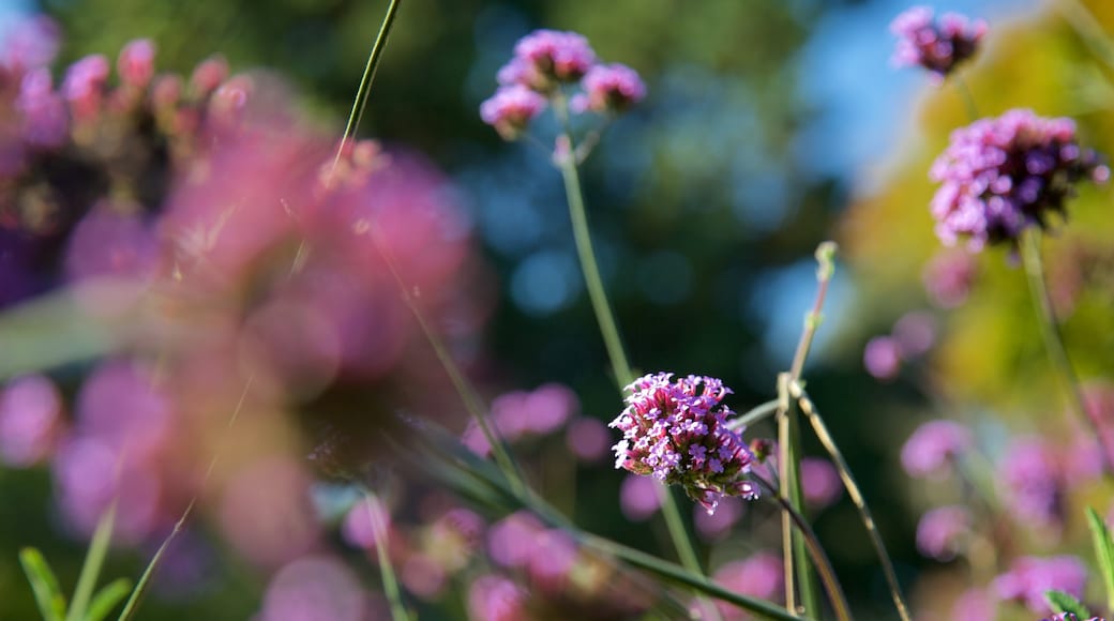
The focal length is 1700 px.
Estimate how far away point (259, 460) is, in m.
0.220
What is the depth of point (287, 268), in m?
0.223
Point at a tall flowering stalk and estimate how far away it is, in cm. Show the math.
Position in the image: (601, 96)
Edge pixels: (538, 30), (690, 569)
Size in the image = √((690 - 538)² + (569 - 30)²) = 560 px
Physical size ≈ 15.1 cm
Distance from the camera = focal length · physical size / size in the image = 1700 · 15.1 / 560 = 45.8 cm
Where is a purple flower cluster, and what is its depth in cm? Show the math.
Position in the image: (1007, 176)
Edge pixels: (934, 214), (1077, 142)
Size in the image = √((1077 - 934)² + (214 - 142)²) = 160 px
Physical size ≈ 3.7 cm
Distance from the camera = focal length · physical size / size in the image = 1700 · 3.7 / 160 = 39.3 cm
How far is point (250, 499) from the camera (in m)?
0.225
